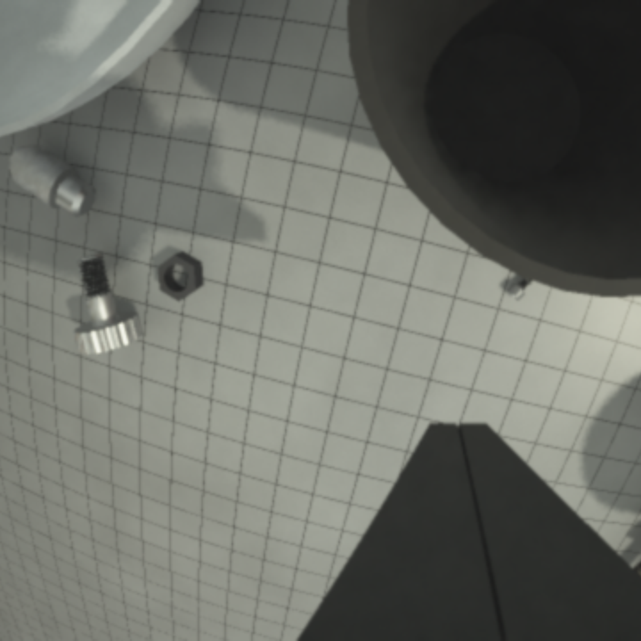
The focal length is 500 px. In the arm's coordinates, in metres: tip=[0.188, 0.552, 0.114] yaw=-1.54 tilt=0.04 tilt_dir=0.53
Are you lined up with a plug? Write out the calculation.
Plug: at (52, 180)
Where the gripper would land: (438, 307)
Gap right in the picture ≈ -0.149 m
Gap up in the picture ≈ 0.055 m
Picture right, in the arm's axes = (cos(yaw), sin(yaw)) = (cos(-1.54), sin(-1.54)) = (0.031, -1.000)
Picture up, in the arm's axes = (-sin(yaw), cos(yaw)) = (1.000, 0.031)
Move = gap right * picture right + gap up * picture up = -0.149 * (0.031, -1.000) + 0.055 * (1.000, 0.031) = (0.050, 0.151) m
Target = tip + move = (0.188, 0.552) + (0.050, 0.151) = (0.238, 0.703) m
Distance to move = sqrt(0.050^2 + 0.151^2) = 0.159 m
Lined up (within 0.02 m)? 0.159 >= 0.02, so no
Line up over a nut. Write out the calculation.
Nut: at (170, 278)
Where the gripper would land: (438, 307)
Gap right in the picture ≈ -0.105 m
Gap up in the picture ≈ 0.011 m
Picture right, in the arm's axes = (cos(yaw), sin(yaw)) = (cos(-1.54), sin(-1.54)) = (0.031, -1.000)
Picture up, in the arm's axes = (-sin(yaw), cos(yaw)) = (1.000, 0.031)
Move = gap right * picture right + gap up * picture up = -0.105 * (0.031, -1.000) + 0.011 * (1.000, 0.031) = (0.008, 0.105) m
Target = tip + move = (0.188, 0.552) + (0.008, 0.105) = (0.196, 0.657) m
Distance to move = sqrt(0.008^2 + 0.105^2) = 0.105 m
Already lined up (within 0.02 m)? 0.105 >= 0.02, so no
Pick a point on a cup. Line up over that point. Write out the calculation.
Cup: at (592, 129)
Where the gripper would land: (438, 307)
Gap right in the picture ≈ 0.050 m
Gap up in the picture ≈ 0.067 m
Picture right, in the arm's axes = (cos(yaw), sin(yaw)) = (cos(-1.54), sin(-1.54)) = (0.031, -1.000)
Picture up, in the arm's axes = (-sin(yaw), cos(yaw)) = (1.000, 0.031)
Move = gap right * picture right + gap up * picture up = 0.050 * (0.031, -1.000) + 0.067 * (1.000, 0.031) = (0.069, -0.048) m
Target = tip + move = (0.188, 0.552) + (0.069, -0.048) = (0.257, 0.504) m
Distance to move = sqrt(0.069^2 + (-0.048)^2) = 0.084 m
Already lined up (within 0.02 m)? 0.084 >= 0.02, so no
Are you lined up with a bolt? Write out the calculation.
Bolt: at (102, 312)
Where the gripper would land: (438, 307)
Gap right in the picture ≈ -0.129 m
Gap up in the picture ≈ 0.001 m
Picture right, in the arm's axes = (cos(yaw), sin(yaw)) = (cos(-1.54), sin(-1.54)) = (0.031, -1.000)
Picture up, in the arm's axes = (-sin(yaw), cos(yaw)) = (1.000, 0.031)
Move = gap right * picture right + gap up * picture up = -0.129 * (0.031, -1.000) + 0.001 * (1.000, 0.031) = (-0.003, 0.129) m
Target = tip + move = (0.188, 0.552) + (-0.003, 0.129) = (0.185, 0.681) m
Distance to move = sqrt((-0.003)^2 + 0.129^2) = 0.129 m
Lined up (within 0.02 m)? 0.129 >= 0.02, so no
